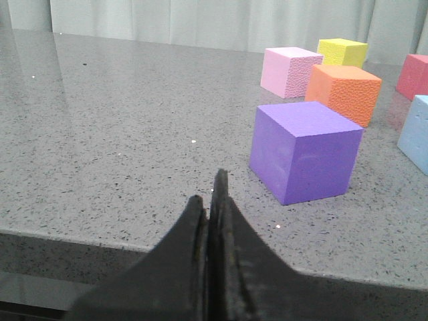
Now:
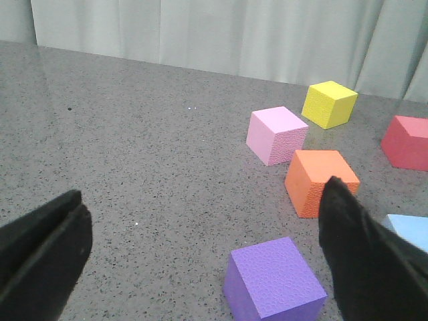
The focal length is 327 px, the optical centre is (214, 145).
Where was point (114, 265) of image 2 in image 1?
[134, 149]
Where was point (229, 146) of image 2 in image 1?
[244, 87]
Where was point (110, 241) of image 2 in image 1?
[129, 136]
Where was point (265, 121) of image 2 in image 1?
[280, 52]
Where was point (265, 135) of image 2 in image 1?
[280, 65]
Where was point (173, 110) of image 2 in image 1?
[186, 67]
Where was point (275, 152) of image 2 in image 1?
[291, 82]
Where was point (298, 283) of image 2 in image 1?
[331, 122]
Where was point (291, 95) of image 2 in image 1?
hidden
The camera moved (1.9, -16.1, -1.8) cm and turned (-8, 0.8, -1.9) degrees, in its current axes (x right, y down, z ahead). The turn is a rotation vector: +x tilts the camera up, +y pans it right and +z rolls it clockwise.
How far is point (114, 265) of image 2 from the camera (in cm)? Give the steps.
Match in image 1: (134, 149)
Lens distortion: small
With the camera's turn undone = (134, 149) rotated by (8, -0.8, 1.9) degrees = (129, 100)
Parallax in y = 100 - 265 = -165 px
Pixels from centre = 100 - 145 = -45 px
Depth = (focal length * move down - pixels from centre * move ahead) / parallax = (327 * (-16.1) - (-45) * (-1.8)) / (-165) = (-5264.7 - 81) / (-165) = -5345.7 / (-165) = 32.4 cm
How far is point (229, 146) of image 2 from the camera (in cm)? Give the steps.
Match in image 1: (244, 87)
Lens distortion: small
With the camera's turn undone = (244, 87) rotated by (8, -0.8, 1.9) degrees = (243, 40)
Parallax in y = 40 - 146 = -106 px
Pixels from centre = 40 - 145 = -105 px
Depth = (focal length * move down - pixels from centre * move ahead) / parallax = (327 * (-16.1) - (-105) * (-1.8)) / (-106) = (-5264.7 - 189) / (-106) = -5453.7 / (-106) = 51.4 cm
